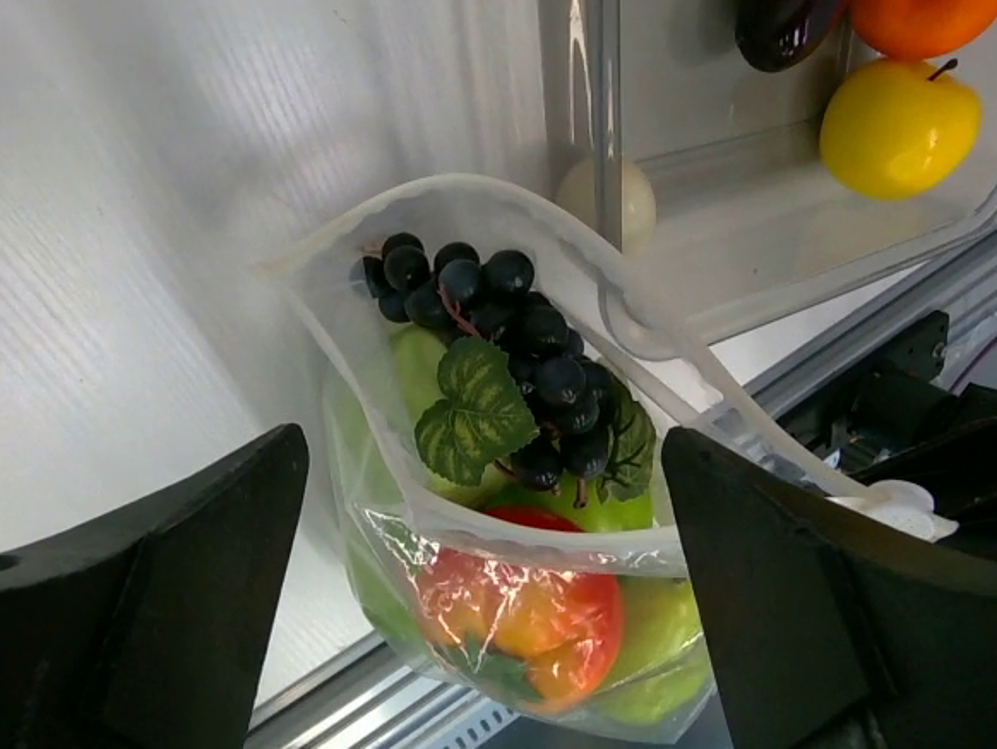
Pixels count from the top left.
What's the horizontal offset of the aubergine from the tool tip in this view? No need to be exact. right 14 centimeters
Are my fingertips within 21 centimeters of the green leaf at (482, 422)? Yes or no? yes
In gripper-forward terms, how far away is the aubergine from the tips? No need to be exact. approx. 26 centimeters
